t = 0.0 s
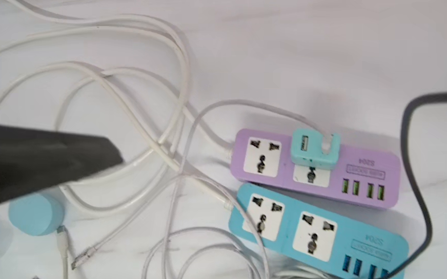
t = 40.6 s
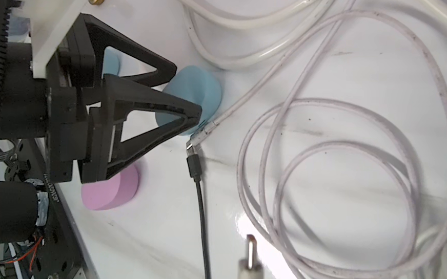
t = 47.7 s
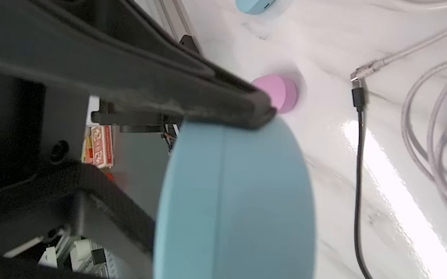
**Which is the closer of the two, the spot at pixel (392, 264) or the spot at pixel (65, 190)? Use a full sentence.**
In this photo, of the spot at pixel (392, 264) and the spot at pixel (65, 190), the one closer to the camera is the spot at pixel (65, 190).

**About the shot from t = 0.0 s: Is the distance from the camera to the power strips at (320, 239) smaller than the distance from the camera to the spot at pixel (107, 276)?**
Yes.

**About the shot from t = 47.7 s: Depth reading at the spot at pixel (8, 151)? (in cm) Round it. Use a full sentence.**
From the look of it, the spot at pixel (8, 151) is 11 cm from the camera.

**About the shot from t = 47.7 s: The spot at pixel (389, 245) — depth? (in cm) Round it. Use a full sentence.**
Looking through the camera, the spot at pixel (389, 245) is about 29 cm away.

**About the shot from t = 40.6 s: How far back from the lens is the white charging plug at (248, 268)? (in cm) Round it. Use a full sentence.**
The estimated depth of the white charging plug at (248, 268) from the camera is 9 cm.

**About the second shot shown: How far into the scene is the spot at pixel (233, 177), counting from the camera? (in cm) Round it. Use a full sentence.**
Looking through the camera, the spot at pixel (233, 177) is about 26 cm away.

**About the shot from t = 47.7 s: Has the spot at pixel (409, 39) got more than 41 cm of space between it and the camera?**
No.

